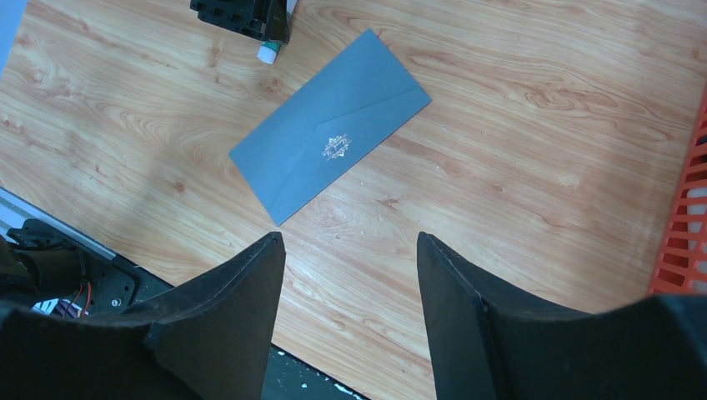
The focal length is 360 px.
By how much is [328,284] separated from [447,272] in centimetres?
31.4

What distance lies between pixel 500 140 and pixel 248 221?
0.293 meters

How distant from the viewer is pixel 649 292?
32.4 centimetres

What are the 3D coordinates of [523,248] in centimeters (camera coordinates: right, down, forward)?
(17.4, 5.1, 35.5)

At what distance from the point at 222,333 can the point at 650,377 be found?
0.244ft

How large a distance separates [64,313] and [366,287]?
40.6cm

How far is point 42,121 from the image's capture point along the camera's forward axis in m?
0.500

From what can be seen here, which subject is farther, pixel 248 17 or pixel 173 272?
pixel 173 272

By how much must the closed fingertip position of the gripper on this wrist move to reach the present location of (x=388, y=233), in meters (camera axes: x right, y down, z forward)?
(0.047, 0.021, 0.238)

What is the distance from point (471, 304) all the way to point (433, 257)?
0.122ft

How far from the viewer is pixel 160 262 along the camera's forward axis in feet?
1.476

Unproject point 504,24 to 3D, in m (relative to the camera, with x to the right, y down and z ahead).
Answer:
(0.160, -0.179, 0.366)

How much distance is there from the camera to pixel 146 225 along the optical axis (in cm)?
45.6

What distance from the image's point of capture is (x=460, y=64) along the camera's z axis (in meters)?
0.375

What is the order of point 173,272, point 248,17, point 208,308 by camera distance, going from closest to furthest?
point 208,308 < point 248,17 < point 173,272

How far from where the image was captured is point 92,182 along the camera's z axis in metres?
0.477

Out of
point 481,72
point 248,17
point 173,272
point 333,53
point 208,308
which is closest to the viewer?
point 208,308

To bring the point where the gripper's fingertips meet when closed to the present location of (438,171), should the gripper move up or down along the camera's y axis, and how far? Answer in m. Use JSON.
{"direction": "up", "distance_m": 0.046}

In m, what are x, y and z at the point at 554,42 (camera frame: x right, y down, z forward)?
(0.204, -0.155, 0.355)

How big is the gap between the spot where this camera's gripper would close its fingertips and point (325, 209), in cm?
25.5

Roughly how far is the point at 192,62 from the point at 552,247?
46.6cm

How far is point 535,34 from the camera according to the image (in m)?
0.359

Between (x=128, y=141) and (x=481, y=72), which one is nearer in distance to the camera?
(x=481, y=72)

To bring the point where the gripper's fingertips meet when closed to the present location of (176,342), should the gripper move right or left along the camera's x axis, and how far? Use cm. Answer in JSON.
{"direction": "left", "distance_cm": 2.3}

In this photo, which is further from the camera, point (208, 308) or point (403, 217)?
point (403, 217)

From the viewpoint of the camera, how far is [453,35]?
14.86 inches

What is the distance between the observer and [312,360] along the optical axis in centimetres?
40.1
